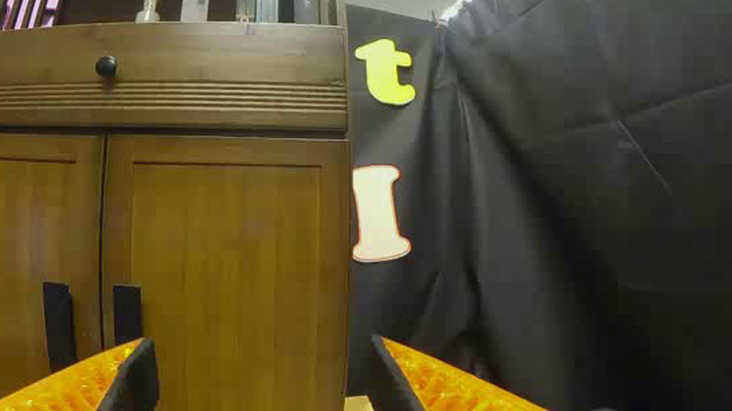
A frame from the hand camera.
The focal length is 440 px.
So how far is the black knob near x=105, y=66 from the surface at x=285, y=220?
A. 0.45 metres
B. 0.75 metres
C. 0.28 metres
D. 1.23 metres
C
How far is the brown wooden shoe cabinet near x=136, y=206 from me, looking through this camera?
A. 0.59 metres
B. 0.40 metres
B
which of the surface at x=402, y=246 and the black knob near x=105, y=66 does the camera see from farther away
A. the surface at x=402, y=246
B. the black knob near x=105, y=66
A
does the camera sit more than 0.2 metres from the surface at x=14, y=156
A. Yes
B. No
A
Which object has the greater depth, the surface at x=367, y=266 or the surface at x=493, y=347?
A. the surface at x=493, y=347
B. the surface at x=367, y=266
B
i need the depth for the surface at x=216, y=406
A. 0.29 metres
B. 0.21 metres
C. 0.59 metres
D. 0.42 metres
D
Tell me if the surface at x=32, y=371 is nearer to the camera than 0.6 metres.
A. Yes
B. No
A
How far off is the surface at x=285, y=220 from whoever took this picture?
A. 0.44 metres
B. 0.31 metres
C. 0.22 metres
A
